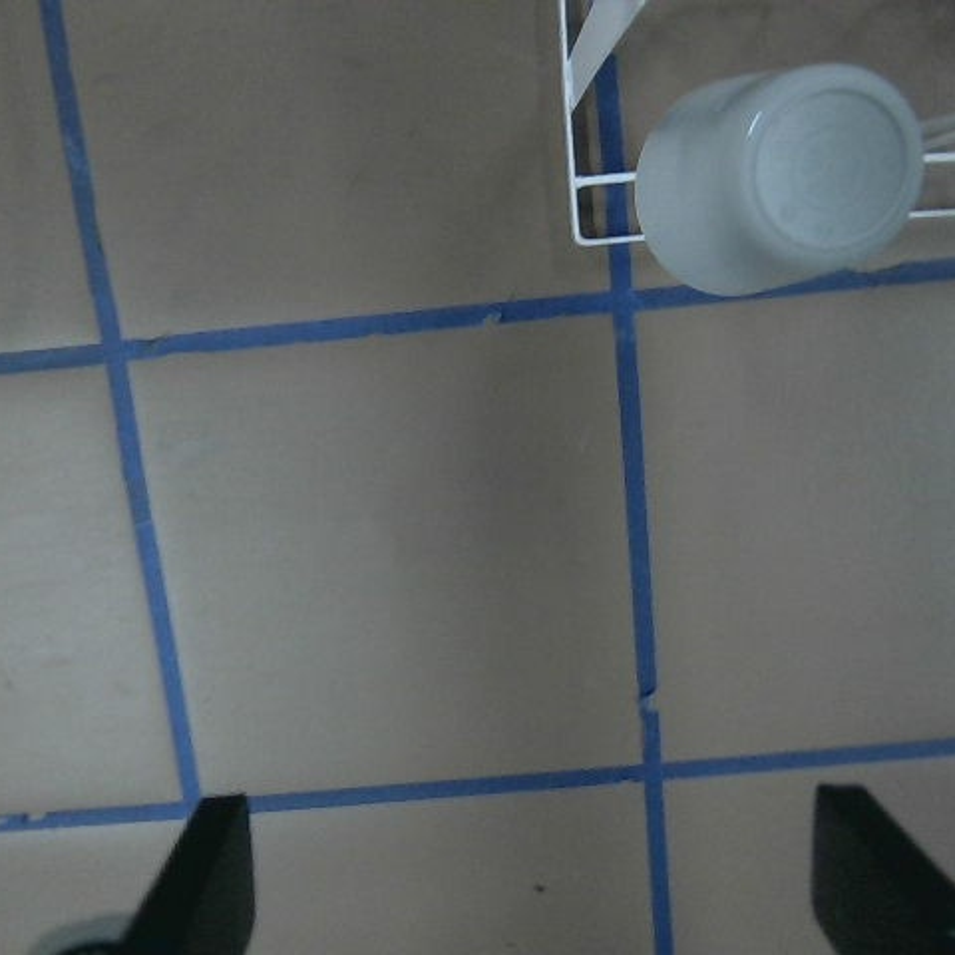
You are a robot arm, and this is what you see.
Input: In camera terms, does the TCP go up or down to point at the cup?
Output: up
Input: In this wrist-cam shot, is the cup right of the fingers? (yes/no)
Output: yes
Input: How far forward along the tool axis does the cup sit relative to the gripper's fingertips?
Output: 0.108 metres
